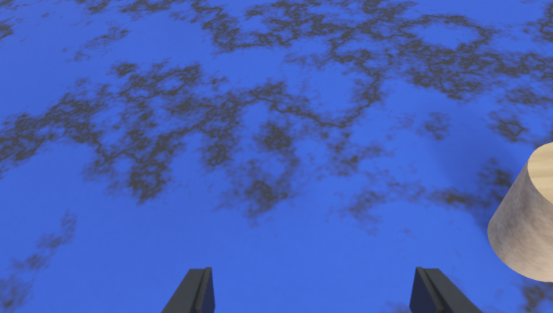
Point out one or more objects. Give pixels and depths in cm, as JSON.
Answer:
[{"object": "cylinder", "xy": [545, 215], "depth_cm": 17.1}]

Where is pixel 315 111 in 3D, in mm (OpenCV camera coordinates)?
(33, -39, 313)

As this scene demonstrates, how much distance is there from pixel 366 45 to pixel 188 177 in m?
0.222

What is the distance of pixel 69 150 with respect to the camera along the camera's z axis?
317 mm

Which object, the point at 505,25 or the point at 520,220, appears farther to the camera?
the point at 505,25

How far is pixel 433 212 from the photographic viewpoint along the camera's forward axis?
237 millimetres

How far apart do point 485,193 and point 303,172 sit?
0.404 ft

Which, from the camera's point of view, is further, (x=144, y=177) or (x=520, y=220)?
(x=144, y=177)

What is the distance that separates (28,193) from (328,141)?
243 mm

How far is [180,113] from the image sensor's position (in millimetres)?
332

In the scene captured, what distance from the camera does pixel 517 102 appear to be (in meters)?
0.292

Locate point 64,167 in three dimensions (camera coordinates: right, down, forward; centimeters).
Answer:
(-17.8, 0.9, 30.4)

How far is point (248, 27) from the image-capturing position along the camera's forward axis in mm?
417

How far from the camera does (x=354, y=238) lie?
232 millimetres

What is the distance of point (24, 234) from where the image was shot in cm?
26.4

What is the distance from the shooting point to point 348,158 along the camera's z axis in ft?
0.901

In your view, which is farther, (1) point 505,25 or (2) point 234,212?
(1) point 505,25

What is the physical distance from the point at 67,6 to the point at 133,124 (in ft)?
1.006
